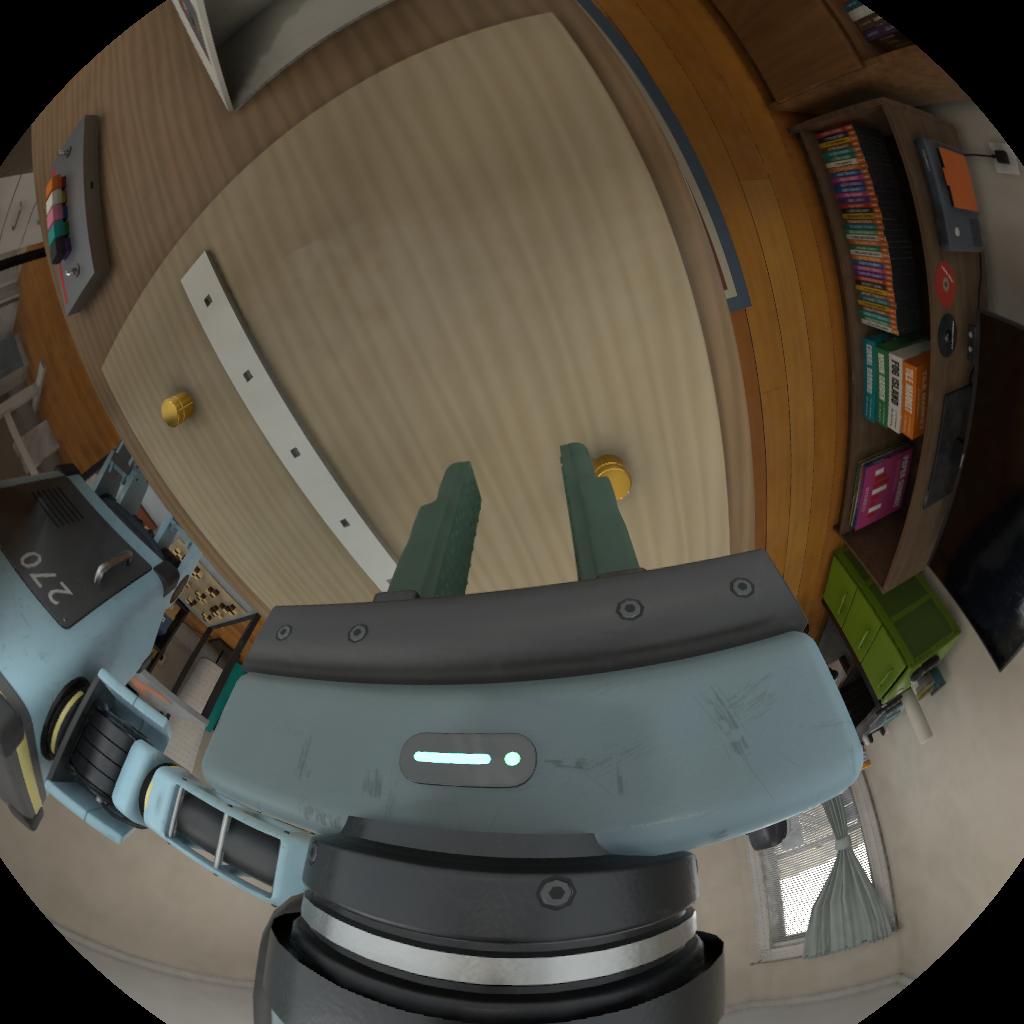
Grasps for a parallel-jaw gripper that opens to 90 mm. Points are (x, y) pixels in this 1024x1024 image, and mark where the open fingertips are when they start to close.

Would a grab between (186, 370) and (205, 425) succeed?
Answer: No

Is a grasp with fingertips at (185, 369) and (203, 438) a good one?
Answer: No

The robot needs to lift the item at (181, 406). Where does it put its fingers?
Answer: [[172, 380], [192, 431]]

